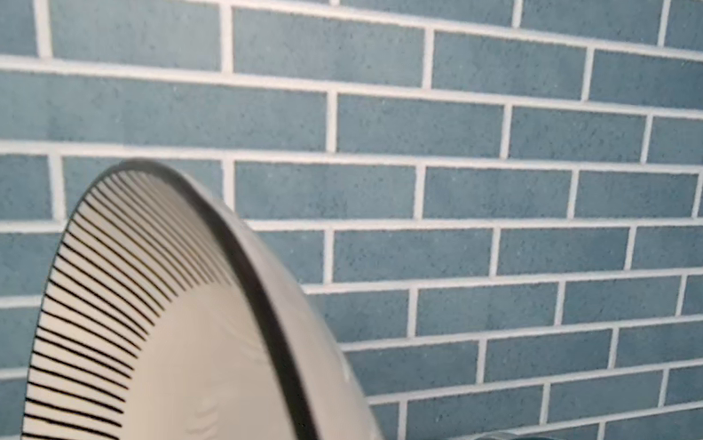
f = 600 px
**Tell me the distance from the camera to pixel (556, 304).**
The range from the camera to pixel (556, 304) is 46.8 cm.

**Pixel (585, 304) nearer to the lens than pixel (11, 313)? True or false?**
false

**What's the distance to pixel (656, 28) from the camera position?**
The depth at pixel (656, 28) is 44.3 cm.

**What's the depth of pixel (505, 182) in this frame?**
In this image, the depth of pixel (505, 182) is roughly 43.5 cm.

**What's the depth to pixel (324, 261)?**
Looking through the camera, pixel (324, 261) is about 41.3 cm away.

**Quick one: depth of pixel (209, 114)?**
Looking through the camera, pixel (209, 114) is about 37.8 cm away.

